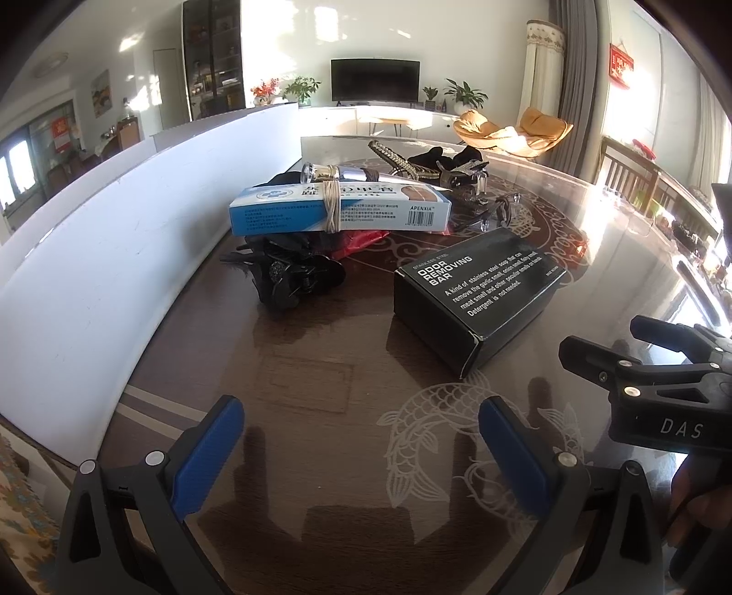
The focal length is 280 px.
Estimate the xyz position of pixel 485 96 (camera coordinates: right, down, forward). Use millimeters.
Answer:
(1287, -2235, 1986)

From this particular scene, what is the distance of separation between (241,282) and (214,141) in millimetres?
126

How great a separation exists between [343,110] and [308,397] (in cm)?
295.9

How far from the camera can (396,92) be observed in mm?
2159

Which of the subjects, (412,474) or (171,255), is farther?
(171,255)

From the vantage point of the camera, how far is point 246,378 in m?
0.135

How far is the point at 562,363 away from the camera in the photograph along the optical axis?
4.85 inches

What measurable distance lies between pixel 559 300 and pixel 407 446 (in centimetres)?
16.2

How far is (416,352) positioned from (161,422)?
142 mm

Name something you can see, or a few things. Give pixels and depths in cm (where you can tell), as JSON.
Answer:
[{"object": "white board", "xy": [115, 238]}, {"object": "black hair accessory", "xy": [293, 279], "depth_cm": 15.5}, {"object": "blue-and-white APENXIA box", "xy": [339, 211], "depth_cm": 16.2}]

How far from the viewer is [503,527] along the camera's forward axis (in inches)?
3.21

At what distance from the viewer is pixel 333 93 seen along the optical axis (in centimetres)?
224.1

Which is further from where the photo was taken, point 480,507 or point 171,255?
point 171,255

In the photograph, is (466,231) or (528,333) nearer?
(528,333)

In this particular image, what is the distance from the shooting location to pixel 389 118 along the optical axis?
7.171ft

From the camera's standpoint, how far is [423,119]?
2193 millimetres

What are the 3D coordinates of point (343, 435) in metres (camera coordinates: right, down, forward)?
(-0.007, 0.052, 0.116)

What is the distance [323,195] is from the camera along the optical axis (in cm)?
16.0
